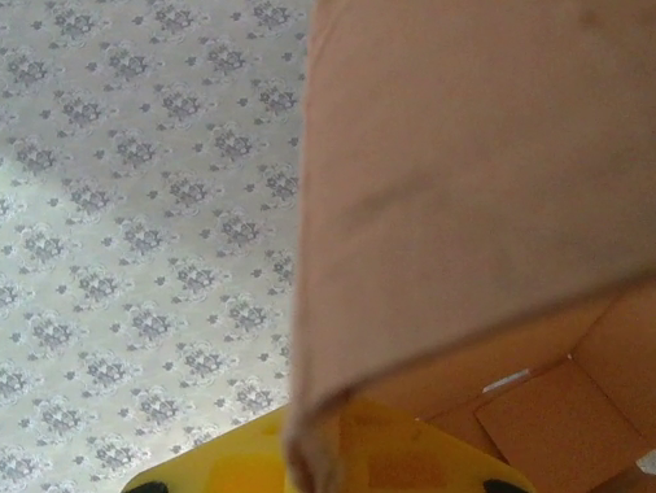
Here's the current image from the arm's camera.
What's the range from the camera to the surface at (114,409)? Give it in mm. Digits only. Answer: 677
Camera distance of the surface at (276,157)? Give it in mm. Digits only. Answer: 687
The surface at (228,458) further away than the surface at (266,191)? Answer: No.
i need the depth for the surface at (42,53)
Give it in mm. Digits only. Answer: 648
